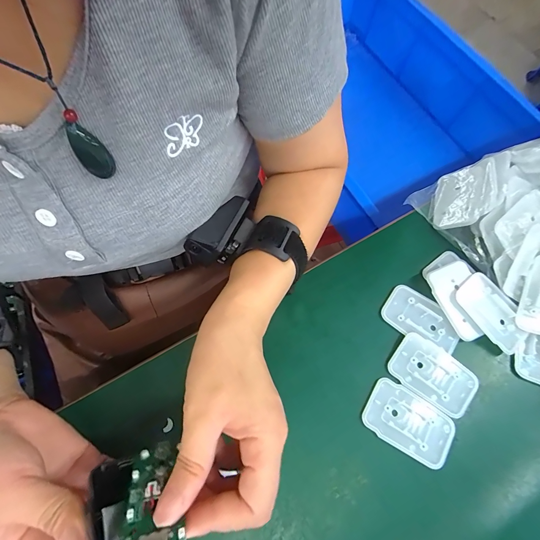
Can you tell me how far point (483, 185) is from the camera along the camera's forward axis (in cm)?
28.2

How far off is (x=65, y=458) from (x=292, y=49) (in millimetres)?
306

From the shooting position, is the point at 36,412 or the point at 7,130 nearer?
the point at 7,130

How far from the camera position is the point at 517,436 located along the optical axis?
23.6 centimetres

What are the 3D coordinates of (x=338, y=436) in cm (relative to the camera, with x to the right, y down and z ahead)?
(5.6, 13.5, 24.0)

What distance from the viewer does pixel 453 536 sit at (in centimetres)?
21.6

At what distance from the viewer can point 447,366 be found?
254mm

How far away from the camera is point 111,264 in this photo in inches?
8.80

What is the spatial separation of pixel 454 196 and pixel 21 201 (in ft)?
1.179

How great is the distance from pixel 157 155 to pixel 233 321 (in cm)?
11.1

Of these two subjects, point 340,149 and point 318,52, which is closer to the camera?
point 318,52

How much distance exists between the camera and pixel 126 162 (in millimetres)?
174

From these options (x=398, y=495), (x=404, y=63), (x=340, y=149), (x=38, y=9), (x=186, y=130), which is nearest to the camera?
(x=38, y=9)

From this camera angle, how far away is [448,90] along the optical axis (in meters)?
0.597

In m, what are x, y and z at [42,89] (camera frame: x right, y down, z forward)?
(-0.111, -0.088, 0.144)

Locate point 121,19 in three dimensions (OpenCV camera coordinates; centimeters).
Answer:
(-6.5, -11.0, 12.9)

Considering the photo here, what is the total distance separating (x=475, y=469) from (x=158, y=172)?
1.042ft

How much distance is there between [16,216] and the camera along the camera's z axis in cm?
17.8

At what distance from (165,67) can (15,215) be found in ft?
0.413

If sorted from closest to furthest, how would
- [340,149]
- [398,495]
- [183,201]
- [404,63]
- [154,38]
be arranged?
[154,38] → [183,201] → [398,495] → [340,149] → [404,63]

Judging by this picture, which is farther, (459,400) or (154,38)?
(459,400)

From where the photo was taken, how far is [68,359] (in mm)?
366

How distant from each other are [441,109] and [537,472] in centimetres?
65.1
